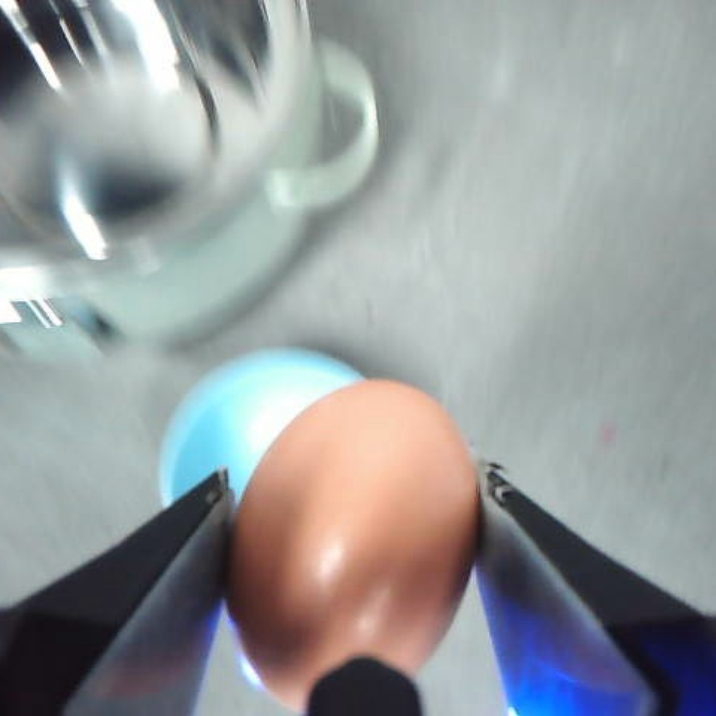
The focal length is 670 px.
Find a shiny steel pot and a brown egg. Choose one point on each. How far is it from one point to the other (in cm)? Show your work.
Shiny steel pot: pixel (94, 170), depth ≈ 39.5 cm
Brown egg: pixel (357, 536), depth ≈ 10.4 cm
Gap in the image plane ≈ 20.4 cm
Depth gap = 39.5 − 10.4 = 29.1 cm
Total distance = √(gap in the image plane² + depth gap²) = √(20.4² + 29.1²) = 35.5 cm
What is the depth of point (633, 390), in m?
0.406
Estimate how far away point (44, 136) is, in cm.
39.9
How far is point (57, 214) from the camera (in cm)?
38.6
